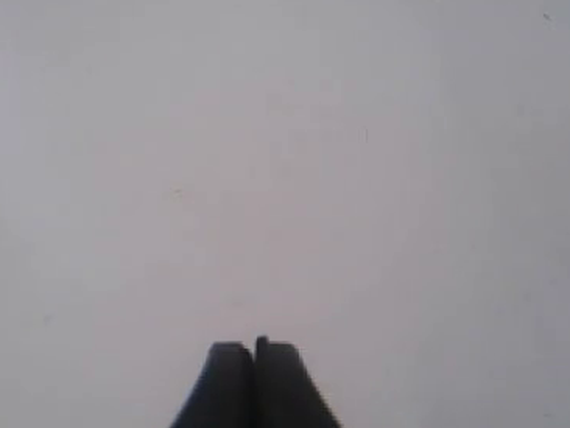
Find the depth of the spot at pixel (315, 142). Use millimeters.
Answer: 339 mm
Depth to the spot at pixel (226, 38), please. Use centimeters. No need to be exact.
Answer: 40 cm
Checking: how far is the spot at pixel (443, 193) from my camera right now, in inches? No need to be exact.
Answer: 12 in
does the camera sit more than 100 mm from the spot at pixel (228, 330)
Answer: yes
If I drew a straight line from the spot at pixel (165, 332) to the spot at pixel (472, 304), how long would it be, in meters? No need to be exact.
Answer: 0.11 m
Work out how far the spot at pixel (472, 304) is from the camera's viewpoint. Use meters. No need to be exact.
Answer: 0.27 m
